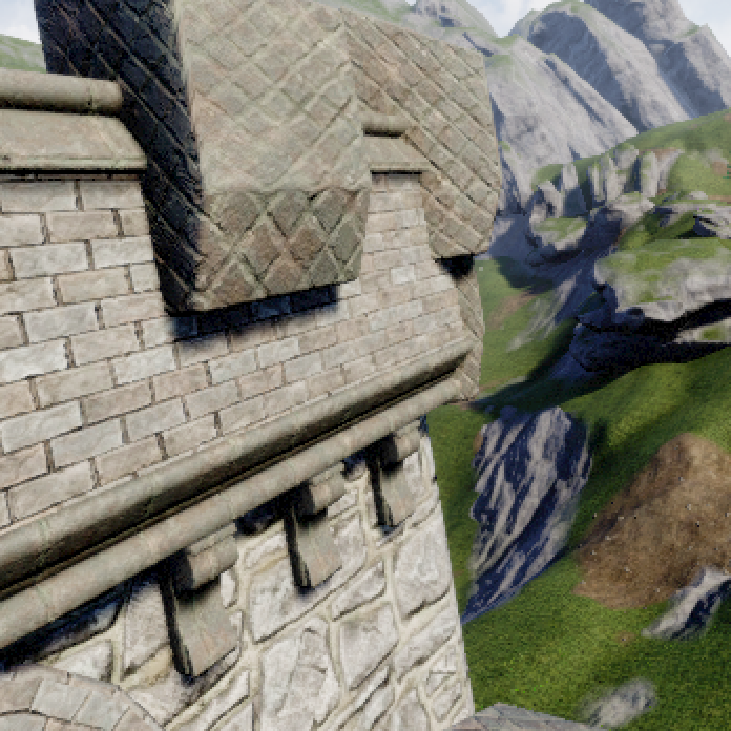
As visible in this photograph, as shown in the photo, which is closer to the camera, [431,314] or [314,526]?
[314,526]

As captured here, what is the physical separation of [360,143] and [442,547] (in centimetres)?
413

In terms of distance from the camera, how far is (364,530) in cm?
589

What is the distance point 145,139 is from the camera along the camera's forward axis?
3648 mm

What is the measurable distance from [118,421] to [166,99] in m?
1.66

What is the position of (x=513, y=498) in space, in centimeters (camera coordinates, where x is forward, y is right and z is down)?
(4403, 976, 842)

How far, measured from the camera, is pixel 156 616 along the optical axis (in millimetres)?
4434

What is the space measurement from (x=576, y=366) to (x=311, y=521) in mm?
48341

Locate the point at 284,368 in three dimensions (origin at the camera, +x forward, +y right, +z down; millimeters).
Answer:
(4550, -503, -6)

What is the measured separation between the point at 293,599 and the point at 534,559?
33514 millimetres

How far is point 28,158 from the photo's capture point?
10.6 feet

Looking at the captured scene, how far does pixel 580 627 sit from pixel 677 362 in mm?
21703

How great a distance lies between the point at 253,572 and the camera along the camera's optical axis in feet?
16.4

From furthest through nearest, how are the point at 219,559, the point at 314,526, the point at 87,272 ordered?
the point at 314,526 → the point at 219,559 → the point at 87,272

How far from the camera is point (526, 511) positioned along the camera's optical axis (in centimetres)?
4238

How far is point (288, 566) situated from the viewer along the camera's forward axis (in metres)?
5.24

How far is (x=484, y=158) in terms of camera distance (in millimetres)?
5798

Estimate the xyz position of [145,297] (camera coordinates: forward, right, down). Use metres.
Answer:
(3.79, -1.15, -0.39)

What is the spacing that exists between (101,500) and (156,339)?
2.78ft

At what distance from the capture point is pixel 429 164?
5758 millimetres

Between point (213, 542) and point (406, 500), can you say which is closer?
point (213, 542)

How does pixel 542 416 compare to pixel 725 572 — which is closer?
pixel 725 572

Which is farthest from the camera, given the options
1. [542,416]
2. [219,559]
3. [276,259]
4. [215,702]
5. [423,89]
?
[542,416]
